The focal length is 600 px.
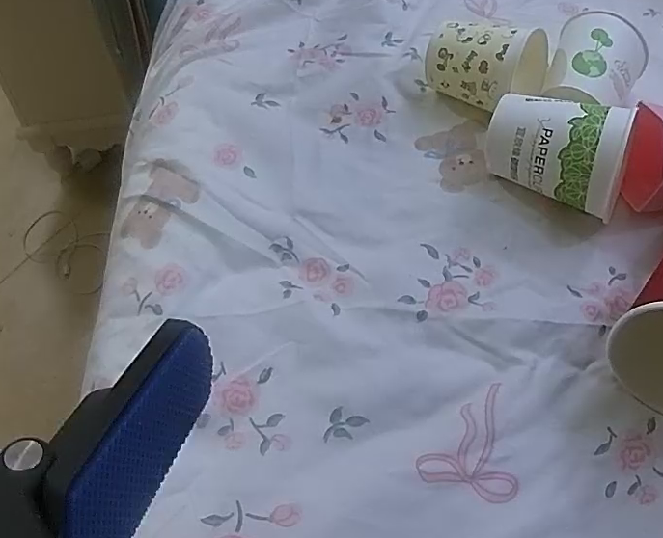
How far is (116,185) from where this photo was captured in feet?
3.447

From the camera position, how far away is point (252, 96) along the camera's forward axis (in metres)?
0.415

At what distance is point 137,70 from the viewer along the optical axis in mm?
564

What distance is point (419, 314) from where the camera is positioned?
0.319 meters

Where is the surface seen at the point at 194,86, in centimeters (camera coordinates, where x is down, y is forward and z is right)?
(-12.8, 41.2, -10.4)

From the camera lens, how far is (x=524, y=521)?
0.814 feet

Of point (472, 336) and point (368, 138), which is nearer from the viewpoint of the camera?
point (472, 336)

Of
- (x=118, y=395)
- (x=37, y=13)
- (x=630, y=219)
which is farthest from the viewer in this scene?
(x=37, y=13)

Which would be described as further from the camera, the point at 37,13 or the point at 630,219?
the point at 37,13

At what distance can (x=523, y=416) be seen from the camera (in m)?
0.280

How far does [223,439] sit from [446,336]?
12.7 cm

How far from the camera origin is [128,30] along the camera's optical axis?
1.704ft

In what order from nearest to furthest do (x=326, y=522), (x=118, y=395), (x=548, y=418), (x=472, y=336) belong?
(x=118, y=395), (x=326, y=522), (x=548, y=418), (x=472, y=336)

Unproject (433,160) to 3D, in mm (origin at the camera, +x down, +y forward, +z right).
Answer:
(-71, 380, 67)

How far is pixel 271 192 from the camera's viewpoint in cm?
37.0

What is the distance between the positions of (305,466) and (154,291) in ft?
0.414

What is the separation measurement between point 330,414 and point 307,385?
20 mm

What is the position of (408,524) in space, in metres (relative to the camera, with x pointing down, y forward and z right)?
(0.117, 0.252, 0.029)

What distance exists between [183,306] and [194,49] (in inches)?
8.87

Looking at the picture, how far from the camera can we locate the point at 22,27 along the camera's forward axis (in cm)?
74.2

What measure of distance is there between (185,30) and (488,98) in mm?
262

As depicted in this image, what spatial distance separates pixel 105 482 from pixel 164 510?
0.639 feet

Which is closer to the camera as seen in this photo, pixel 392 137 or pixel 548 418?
pixel 548 418
